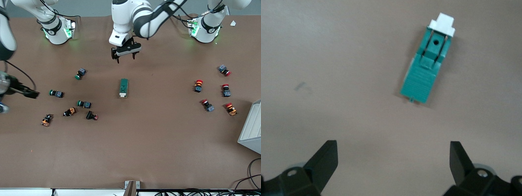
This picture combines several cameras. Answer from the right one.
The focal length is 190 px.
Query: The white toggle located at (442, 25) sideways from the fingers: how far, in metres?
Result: right 0.064
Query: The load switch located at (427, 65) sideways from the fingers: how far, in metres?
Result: right 0.044
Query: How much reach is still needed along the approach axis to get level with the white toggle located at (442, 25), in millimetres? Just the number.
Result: 130
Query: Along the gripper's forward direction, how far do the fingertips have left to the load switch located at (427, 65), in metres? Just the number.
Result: 0.136
